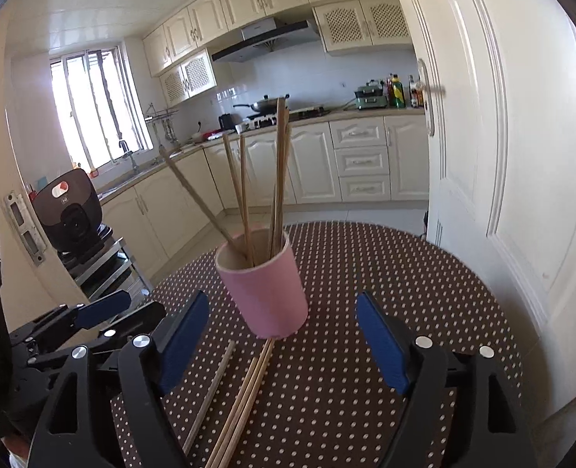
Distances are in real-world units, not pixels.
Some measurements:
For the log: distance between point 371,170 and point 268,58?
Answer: 144 cm
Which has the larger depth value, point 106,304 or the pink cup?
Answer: The pink cup
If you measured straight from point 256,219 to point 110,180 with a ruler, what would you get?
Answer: 141 cm
